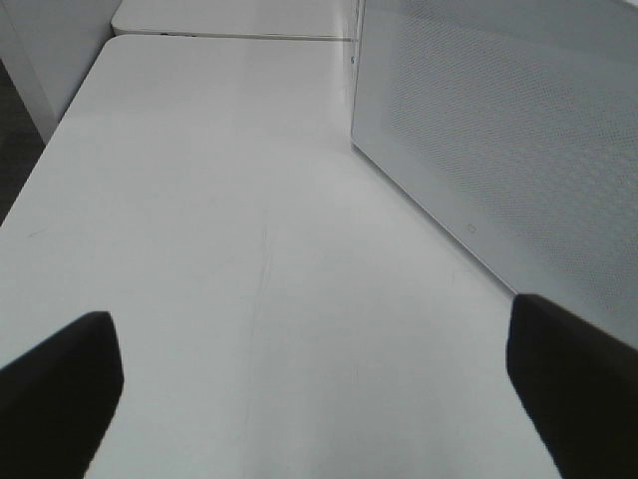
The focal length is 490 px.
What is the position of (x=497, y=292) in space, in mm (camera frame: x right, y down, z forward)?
(160, 67, 438)

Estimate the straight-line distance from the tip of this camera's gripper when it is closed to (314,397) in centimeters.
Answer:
27.5

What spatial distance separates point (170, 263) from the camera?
455 millimetres

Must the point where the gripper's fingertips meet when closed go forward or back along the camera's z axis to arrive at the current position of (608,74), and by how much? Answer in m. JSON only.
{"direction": "forward", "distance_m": 0.157}

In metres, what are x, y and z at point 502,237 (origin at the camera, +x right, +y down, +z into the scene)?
(0.154, 0.016, 0.408)

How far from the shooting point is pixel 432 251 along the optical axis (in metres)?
0.468

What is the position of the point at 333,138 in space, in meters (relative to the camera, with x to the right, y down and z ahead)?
(0.019, -0.093, 0.577)

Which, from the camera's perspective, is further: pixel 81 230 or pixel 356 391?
pixel 81 230

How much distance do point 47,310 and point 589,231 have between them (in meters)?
0.426

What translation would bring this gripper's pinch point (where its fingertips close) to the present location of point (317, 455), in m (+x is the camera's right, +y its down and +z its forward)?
(0.000, 0.135, 0.227)

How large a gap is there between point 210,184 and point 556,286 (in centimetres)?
34.2

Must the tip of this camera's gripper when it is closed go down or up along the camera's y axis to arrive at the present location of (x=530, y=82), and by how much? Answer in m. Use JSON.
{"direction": "up", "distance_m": 0.120}

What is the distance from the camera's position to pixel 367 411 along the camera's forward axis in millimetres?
368

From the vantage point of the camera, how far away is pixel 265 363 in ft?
1.287

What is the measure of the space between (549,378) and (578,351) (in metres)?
0.014

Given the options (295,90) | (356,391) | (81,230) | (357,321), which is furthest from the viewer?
(295,90)

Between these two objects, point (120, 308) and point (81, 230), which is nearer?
point (120, 308)

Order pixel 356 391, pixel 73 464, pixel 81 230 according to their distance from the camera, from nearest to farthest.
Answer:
pixel 73 464 → pixel 356 391 → pixel 81 230

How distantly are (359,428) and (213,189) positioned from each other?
280mm

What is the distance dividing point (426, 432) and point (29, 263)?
1.216 ft

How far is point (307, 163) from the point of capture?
0.548m

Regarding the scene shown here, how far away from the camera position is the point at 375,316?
421mm

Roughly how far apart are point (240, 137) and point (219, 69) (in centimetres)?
14.9

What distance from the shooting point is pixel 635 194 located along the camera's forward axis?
294mm

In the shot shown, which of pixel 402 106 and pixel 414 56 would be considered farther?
pixel 402 106

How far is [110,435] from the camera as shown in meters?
0.355

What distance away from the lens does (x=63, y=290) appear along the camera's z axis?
433 millimetres
